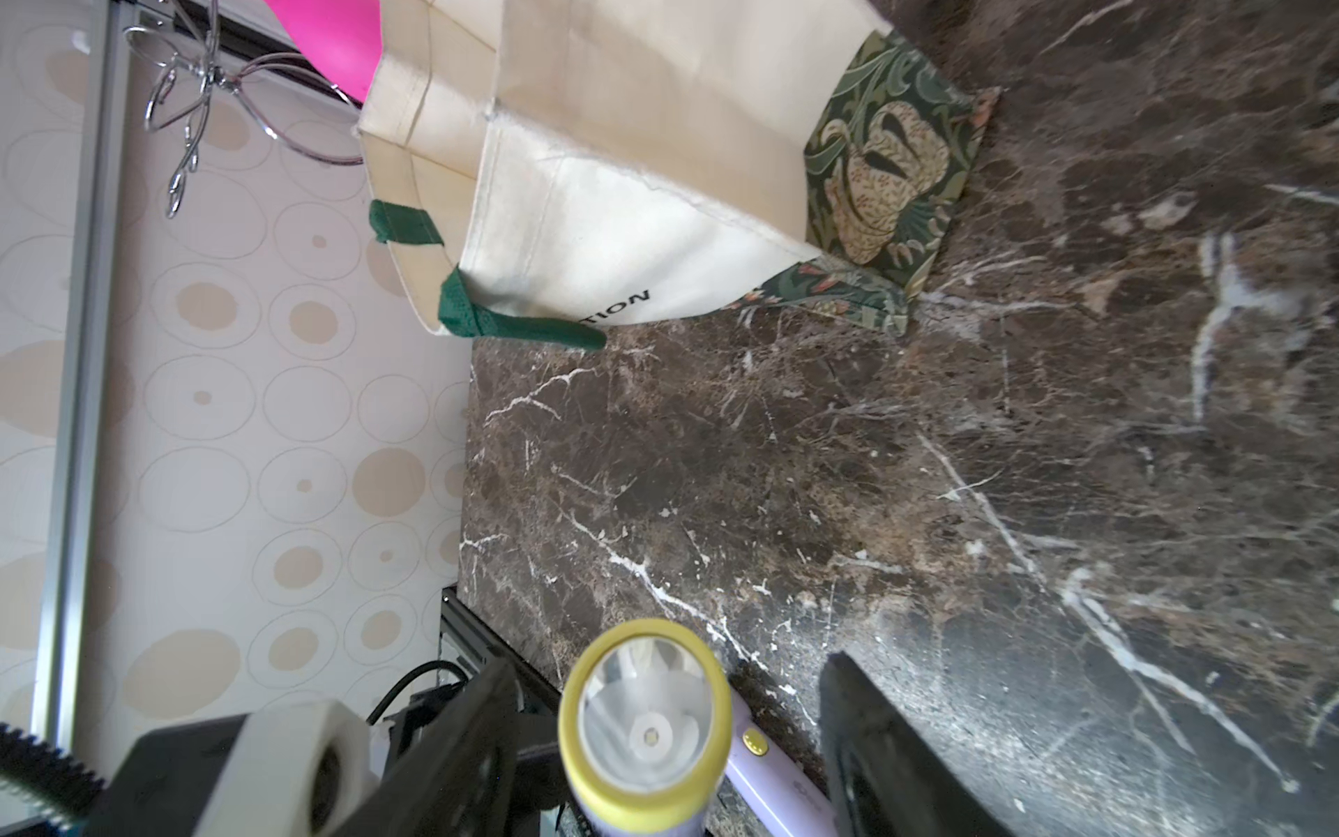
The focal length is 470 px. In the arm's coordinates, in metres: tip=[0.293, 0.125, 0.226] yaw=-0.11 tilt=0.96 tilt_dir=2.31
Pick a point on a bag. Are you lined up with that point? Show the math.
Bag: pixel (630, 161)
Where the gripper would land if it went straight down: (978, 556)
Error right in the picture: about -0.048 m
Error up in the picture: about 0.140 m
Picture right, in the arm's axes = (cos(yaw), sin(yaw)) = (cos(-0.11), sin(-0.11)) = (0.994, -0.110)
Picture up, in the arm's axes = (-sin(yaw), cos(yaw)) = (0.110, 0.994)
Move = error right * picture right + error up * picture up = -0.048 * (0.994, -0.110) + 0.140 * (0.110, 0.994) = (-0.032, 0.144) m
Goal = tip + move = (0.293, 0.125) + (-0.032, 0.144) = (0.261, 0.269) m
Length of the move = sqrt((-0.032)^2 + 0.144^2) = 0.148 m
Lined up (within 0.02 m)? 0.148 >= 0.02, so no
